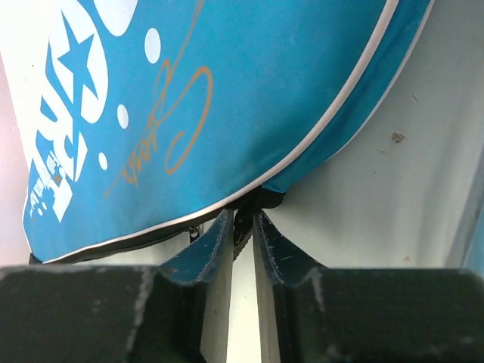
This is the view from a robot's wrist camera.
What is the lateral distance, with direction, from the gripper tips to the bag near (185,110)?
a: 32 mm left
b: 32 mm right
a: 32 mm left
